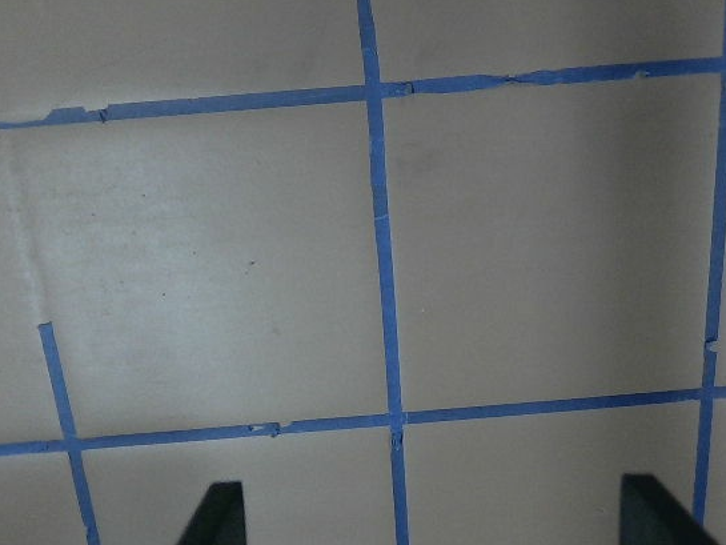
Input: Estimate the real-world distance between the point at (x=576, y=84) and the point at (x=636, y=28).
1) 1.2 in 2) 0.7 in 3) 2.0 in
Output: 3)
Input: How far back from the lens is the point at (x=576, y=84)?
1) 33.5 in 2) 16.0 in
Output: 2)
Input: The point at (x=304, y=528) and the point at (x=636, y=28): which one is nearer to the camera?
1) the point at (x=304, y=528) 2) the point at (x=636, y=28)
Output: 2)
Input: is the point at (x=697, y=448) closer than 40 in to the camera
1) No 2) Yes
Output: 2)
Input: Can you estimate how far the point at (x=176, y=504) is from the point at (x=304, y=528)?
1) 0.9 in 2) 1.9 in 3) 4.0 in
Output: 3)
Input: Please tell me the depth of the point at (x=248, y=320) as seen from the camera.
1) 12.7 in 2) 17.7 in 3) 6.4 in 4) 9.0 in
Output: 2)
Input: What's the 3D distance the point at (x=248, y=320) to the point at (x=425, y=404)?
1) 5.8 in 2) 8.9 in
Output: 1)
